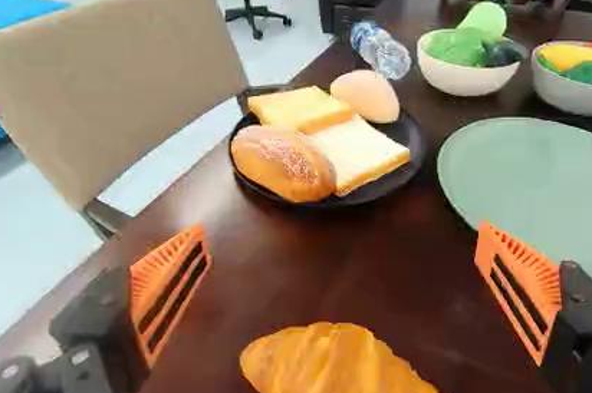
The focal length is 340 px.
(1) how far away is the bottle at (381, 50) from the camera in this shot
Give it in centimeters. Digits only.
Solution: 60.7
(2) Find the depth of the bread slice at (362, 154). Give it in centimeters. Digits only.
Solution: 42.1
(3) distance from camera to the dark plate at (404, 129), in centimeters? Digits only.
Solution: 48.4
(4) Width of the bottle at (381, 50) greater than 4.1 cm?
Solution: yes
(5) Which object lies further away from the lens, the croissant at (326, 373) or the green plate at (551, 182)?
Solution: green plate
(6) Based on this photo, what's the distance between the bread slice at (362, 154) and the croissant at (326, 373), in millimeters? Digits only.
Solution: 253
